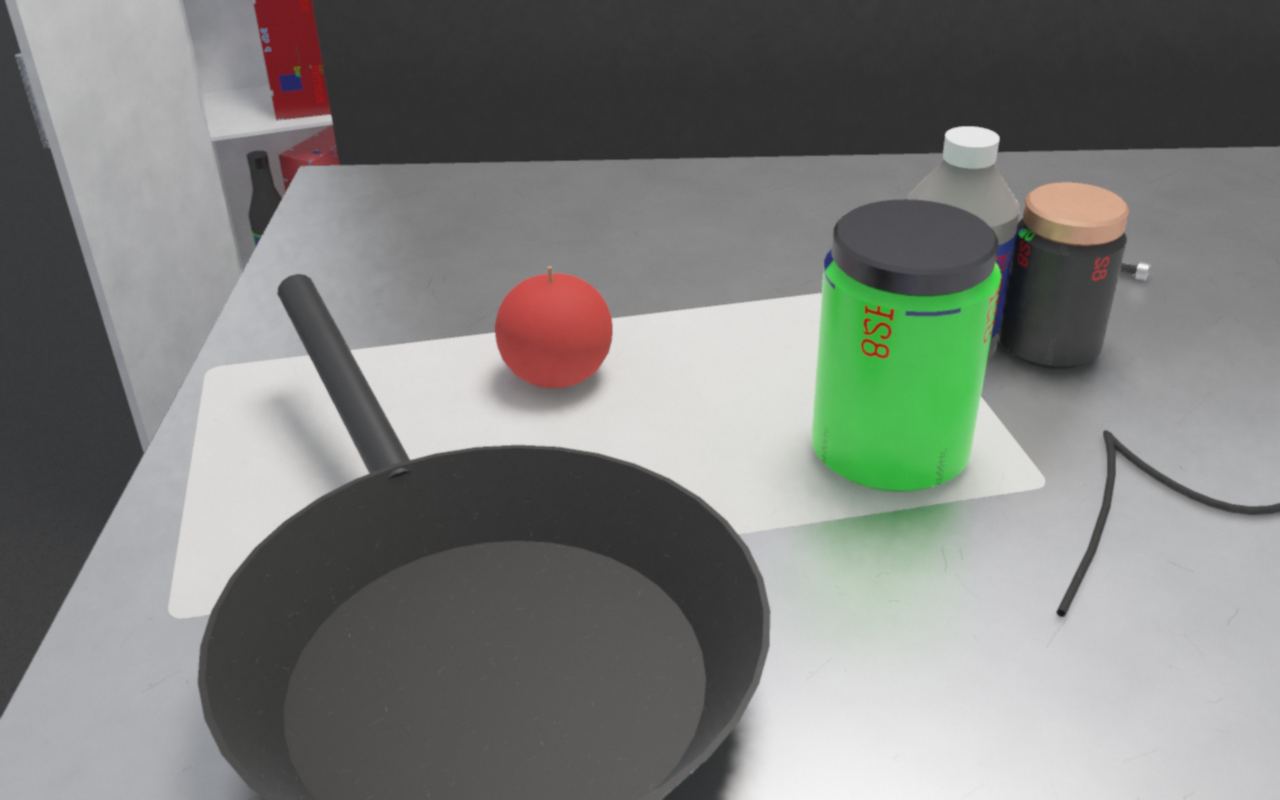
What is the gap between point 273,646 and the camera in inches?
21.63

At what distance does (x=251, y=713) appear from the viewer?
0.511m

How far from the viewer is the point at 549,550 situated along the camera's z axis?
61.9cm

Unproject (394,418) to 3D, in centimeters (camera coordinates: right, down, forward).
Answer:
(-14.5, 1.1, 72.4)

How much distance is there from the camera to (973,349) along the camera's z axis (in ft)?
2.010

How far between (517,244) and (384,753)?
18.58 inches

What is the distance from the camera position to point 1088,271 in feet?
2.331

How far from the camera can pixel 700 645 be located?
56.2 centimetres

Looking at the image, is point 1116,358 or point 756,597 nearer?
point 756,597

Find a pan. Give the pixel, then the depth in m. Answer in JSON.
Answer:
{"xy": [479, 622], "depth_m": 0.578}

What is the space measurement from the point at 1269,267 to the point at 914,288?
41.1cm

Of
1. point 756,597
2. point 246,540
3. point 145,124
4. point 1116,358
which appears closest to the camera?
point 756,597

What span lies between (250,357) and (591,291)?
0.230 m

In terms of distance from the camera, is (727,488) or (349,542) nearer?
(349,542)

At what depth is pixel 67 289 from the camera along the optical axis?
2.535 metres

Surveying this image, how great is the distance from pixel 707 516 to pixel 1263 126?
0.904 m

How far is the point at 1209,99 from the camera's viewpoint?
1.181 m

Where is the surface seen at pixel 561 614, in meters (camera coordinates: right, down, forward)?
(-0.037, 0.101, 0.581)
